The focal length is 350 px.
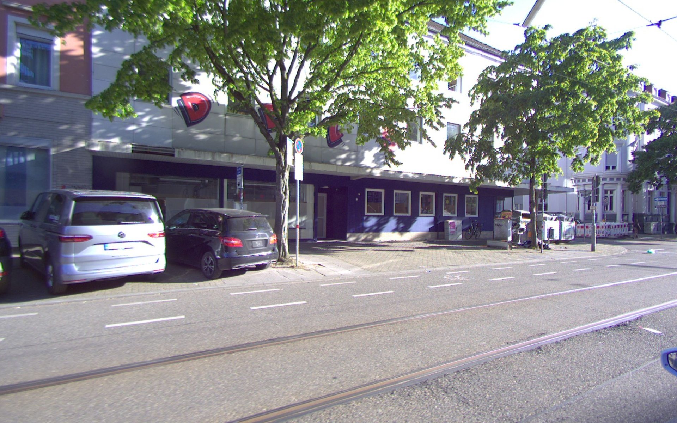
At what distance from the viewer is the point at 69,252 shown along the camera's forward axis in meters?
6.09

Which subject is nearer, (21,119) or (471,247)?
(21,119)

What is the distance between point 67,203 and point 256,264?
4.29 meters

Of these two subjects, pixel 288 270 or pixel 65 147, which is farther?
pixel 65 147

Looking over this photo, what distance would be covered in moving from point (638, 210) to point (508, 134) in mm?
29648

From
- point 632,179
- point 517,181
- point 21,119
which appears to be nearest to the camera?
point 21,119

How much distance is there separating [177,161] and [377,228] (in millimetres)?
9743

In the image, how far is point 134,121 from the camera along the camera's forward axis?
12.4 meters

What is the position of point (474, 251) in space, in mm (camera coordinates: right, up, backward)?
(5276, -1426, -13724)

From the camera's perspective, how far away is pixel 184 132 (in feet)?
43.2

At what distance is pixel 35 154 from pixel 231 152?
19.7 ft

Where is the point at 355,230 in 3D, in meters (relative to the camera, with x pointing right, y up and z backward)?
(0.72, -0.79, -17.29)

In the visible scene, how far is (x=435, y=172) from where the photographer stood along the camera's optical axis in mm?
17753

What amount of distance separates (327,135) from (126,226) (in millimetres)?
10901

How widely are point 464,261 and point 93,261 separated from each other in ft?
32.9

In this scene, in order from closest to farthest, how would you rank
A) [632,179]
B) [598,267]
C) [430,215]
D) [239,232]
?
[239,232] < [598,267] < [430,215] < [632,179]

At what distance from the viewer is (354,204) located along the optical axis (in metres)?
17.2

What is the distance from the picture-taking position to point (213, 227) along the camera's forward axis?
26.2 ft

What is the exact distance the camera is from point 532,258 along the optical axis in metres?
12.6

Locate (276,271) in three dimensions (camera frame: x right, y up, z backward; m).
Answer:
(-1.61, -1.39, -8.72)

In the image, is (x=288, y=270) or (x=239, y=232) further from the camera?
(x=288, y=270)

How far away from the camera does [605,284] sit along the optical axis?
7.48 metres

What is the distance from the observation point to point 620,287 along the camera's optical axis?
23.7 ft
